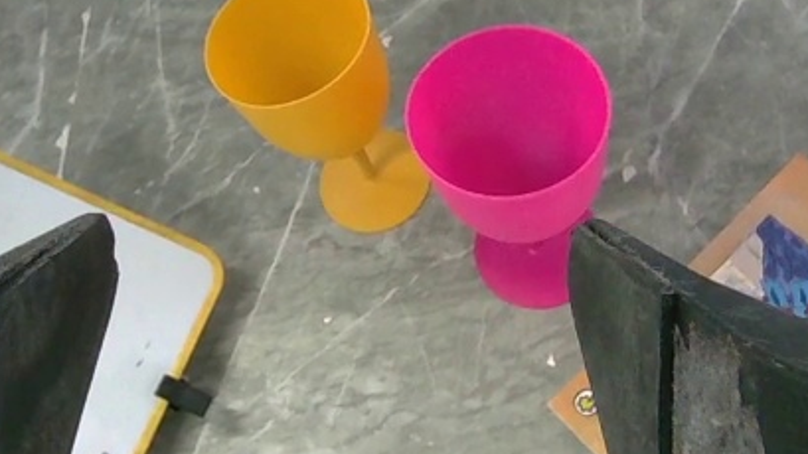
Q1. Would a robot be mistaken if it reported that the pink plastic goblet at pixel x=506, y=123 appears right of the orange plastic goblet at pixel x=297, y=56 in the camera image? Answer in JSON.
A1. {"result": "no"}

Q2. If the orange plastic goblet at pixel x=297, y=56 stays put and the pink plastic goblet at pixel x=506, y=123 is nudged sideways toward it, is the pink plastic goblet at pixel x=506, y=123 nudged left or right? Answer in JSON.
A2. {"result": "left"}

